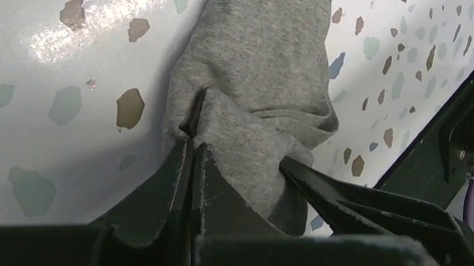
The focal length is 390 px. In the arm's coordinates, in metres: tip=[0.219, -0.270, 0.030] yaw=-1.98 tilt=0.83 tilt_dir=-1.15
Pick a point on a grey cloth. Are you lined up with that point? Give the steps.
Grey cloth: at (256, 54)
Going straight down, the gripper lands at: (168, 133)
Gap right in the image ≈ 0.039 m
Gap up in the image ≈ 0.031 m
Image right, in the arm's axes = (cos(yaw), sin(yaw)) = (cos(-1.98), sin(-1.98)) = (-0.398, -0.917)
Image up, in the arm's axes = (-sin(yaw), cos(yaw)) = (0.917, -0.398)
Move = gap right · image right + gap up · image up = 0.039 · (-0.398, -0.917) + 0.031 · (0.917, -0.398) = (0.013, -0.048) m
Target = tip + move = (0.219, -0.270) + (0.013, -0.048) = (0.232, -0.318) m
Distance to move = √(0.013² + (-0.048)²) = 0.050 m
Lined up (within 0.02 m)? 0.050 ≥ 0.02, so no
